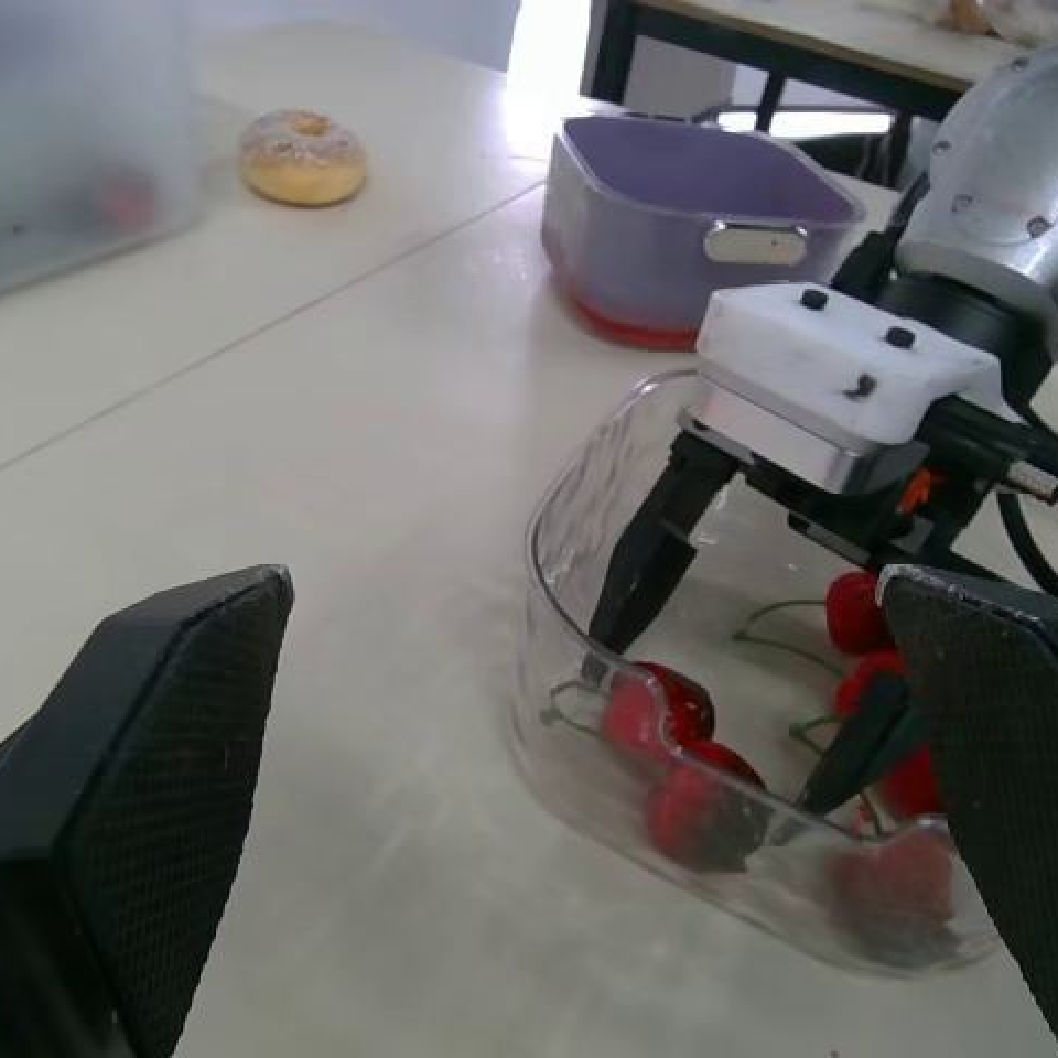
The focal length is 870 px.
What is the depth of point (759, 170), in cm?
51.7
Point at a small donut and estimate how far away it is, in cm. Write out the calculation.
Location: (303, 159)
Opposite edges: (241, 158), (364, 158)
Size in the image = 364 − 241 = 123 px
Physical size ≈ 7.4 cm
Distance = focal length × physical size ÷ size in the image = 870 × 7.4 ÷ 123 = 52.3 cm
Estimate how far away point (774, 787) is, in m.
0.248
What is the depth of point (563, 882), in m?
0.220
